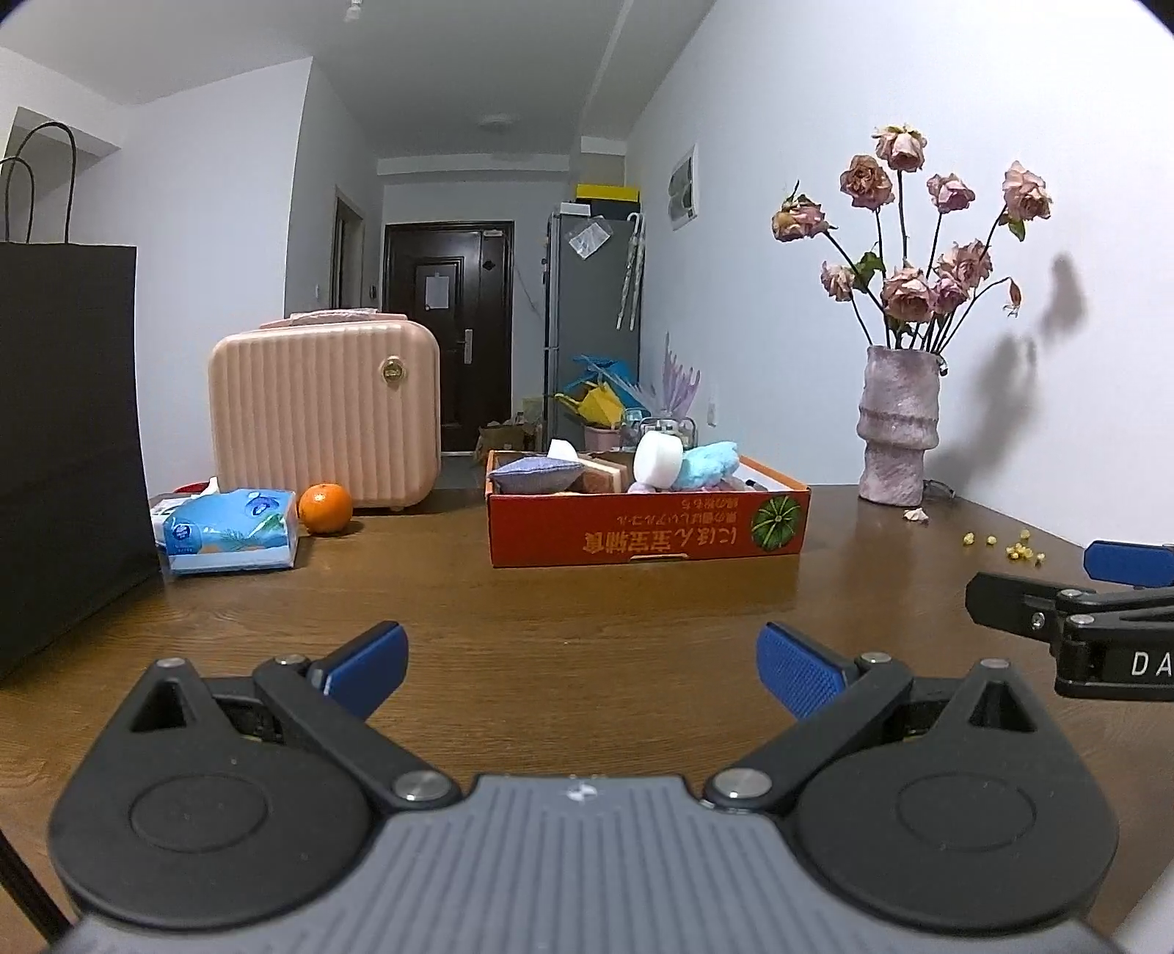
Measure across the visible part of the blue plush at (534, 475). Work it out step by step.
True size ≈ 9.2 cm
Opposite edges: (489, 475), (579, 475)
Size in the image = 579 − 489 = 90 px
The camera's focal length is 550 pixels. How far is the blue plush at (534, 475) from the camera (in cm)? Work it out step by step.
Distance from the camera = focal length × true size / size in the image = 550 × 9.2 / 90 = 56.2 cm
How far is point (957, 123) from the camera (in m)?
0.684
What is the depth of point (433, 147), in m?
3.876
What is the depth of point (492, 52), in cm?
236.5
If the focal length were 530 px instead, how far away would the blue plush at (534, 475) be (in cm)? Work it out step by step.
Distance from the camera = focal length × true size / size in the image = 530 × 9.2 / 90 = 54.2 cm
